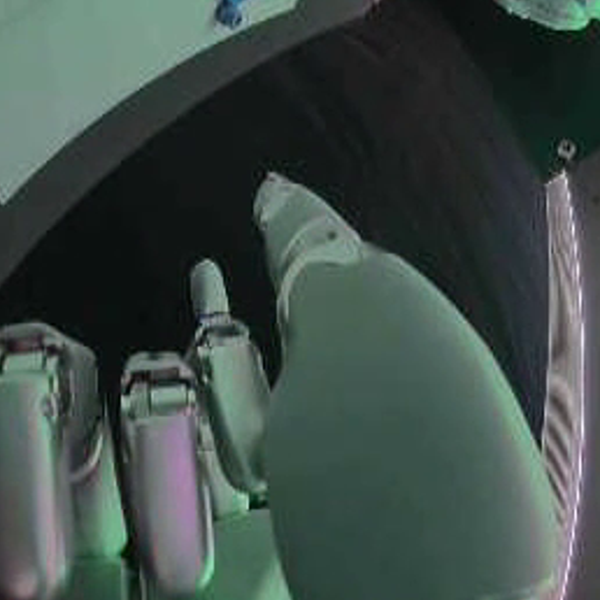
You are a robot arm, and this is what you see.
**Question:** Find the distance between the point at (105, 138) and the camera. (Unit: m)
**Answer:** Somewhere near 0.258 meters.

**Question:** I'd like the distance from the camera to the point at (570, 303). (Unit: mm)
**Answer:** The camera is 1518 millimeters from the point at (570, 303).

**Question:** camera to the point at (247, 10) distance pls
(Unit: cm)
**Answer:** Close to 28.7 centimeters.

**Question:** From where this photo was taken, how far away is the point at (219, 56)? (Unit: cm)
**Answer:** The camera is 33.6 centimeters from the point at (219, 56).

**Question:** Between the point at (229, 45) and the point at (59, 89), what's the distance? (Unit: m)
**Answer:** Roughly 0.232 meters.

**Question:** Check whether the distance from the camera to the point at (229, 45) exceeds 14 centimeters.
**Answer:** yep

